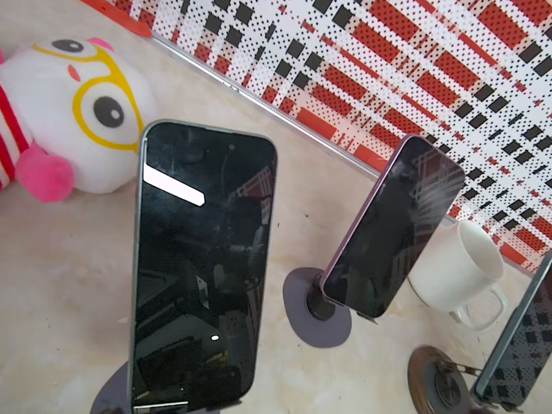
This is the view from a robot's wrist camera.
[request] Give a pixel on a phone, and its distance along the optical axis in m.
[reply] x=201, y=270, 0.188 meters
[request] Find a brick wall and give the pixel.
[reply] Can't see any brick wall
